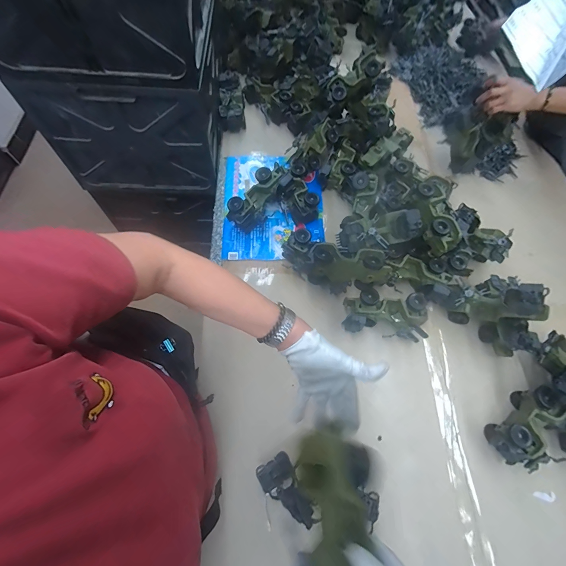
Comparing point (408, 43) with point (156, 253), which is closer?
point (156, 253)

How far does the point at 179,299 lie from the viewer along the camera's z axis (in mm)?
356

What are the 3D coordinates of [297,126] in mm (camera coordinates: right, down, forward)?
(49, -527, 980)

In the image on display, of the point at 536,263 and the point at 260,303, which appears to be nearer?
the point at 260,303

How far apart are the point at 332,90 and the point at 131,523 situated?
1.011m

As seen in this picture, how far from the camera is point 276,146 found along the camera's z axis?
1090mm

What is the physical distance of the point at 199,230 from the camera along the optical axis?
111.9cm

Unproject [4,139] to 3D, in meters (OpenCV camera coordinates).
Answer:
(-1.644, -0.845, 1.701)

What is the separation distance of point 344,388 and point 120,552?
0.313 metres

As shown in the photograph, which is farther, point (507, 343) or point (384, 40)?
point (384, 40)

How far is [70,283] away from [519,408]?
857mm

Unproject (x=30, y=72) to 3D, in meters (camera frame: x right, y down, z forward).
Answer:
(-0.545, -0.452, 0.625)

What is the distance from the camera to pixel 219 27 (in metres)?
1.067

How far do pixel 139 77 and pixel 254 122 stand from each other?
500mm

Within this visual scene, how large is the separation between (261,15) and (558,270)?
49.33 inches

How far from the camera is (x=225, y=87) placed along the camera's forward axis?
973mm

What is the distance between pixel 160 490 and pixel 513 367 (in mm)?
807

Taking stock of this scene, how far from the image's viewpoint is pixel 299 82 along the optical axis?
101.6 centimetres

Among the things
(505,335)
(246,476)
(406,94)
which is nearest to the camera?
(246,476)

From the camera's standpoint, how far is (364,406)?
0.656m

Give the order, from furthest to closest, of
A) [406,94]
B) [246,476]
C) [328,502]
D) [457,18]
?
1. [457,18]
2. [406,94]
3. [246,476]
4. [328,502]

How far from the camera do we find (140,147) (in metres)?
0.805

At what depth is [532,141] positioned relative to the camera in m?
1.057
